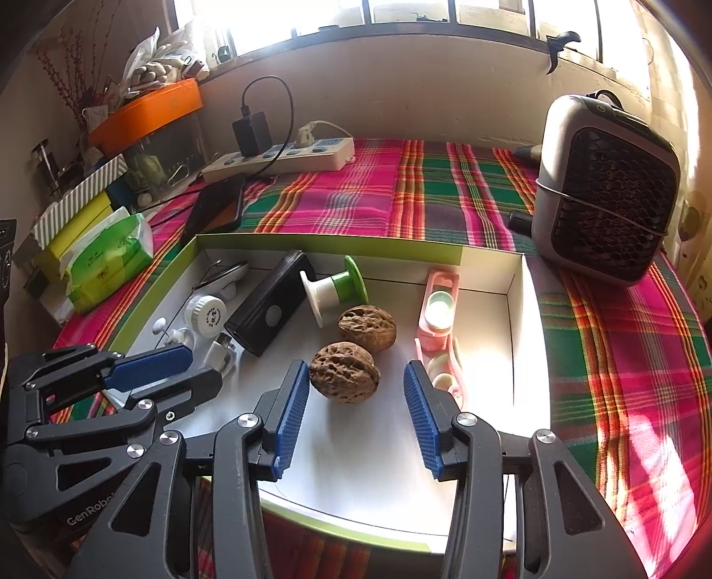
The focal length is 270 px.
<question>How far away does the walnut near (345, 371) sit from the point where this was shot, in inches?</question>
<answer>4.4</answer>
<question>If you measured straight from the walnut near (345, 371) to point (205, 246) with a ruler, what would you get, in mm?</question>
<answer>168</answer>
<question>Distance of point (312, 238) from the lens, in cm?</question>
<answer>16.8</answer>
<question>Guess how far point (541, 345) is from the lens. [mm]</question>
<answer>95</answer>
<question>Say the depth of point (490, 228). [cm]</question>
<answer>20.4</answer>
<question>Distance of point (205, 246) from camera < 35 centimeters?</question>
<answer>yes</answer>
